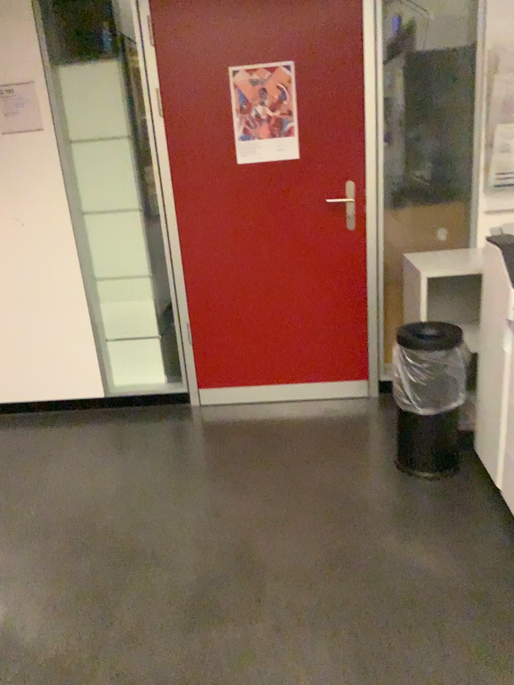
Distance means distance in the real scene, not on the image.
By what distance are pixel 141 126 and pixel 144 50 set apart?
0.34 metres

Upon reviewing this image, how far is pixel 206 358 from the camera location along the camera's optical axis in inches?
123

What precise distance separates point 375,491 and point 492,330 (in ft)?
2.54

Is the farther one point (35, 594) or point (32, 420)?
point (32, 420)

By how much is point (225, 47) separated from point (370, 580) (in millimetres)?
2284

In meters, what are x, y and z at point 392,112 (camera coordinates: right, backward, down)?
(0.64, -2.77, -1.10)

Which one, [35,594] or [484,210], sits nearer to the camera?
[35,594]

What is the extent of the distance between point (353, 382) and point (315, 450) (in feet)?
1.95

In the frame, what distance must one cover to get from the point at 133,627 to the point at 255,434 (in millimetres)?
1235

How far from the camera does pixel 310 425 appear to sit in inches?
115

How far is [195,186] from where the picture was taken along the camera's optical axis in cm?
284

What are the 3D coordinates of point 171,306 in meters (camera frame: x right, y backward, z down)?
(-0.46, -3.13, -0.20)

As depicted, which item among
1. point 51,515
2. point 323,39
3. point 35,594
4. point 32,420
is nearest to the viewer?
point 35,594

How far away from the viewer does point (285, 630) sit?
1717 millimetres

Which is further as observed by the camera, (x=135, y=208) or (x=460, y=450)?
(x=135, y=208)

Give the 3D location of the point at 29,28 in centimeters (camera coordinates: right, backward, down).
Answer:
(-103, -264, -143)

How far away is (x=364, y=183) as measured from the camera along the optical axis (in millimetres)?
2781

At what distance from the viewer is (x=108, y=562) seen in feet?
6.78

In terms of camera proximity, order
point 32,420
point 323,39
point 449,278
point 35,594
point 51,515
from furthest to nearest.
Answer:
point 32,420, point 449,278, point 323,39, point 51,515, point 35,594

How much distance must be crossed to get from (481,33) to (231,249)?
148cm

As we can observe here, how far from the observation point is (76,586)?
196 centimetres

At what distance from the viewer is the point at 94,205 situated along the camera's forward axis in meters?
3.01

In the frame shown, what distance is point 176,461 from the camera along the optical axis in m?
2.69
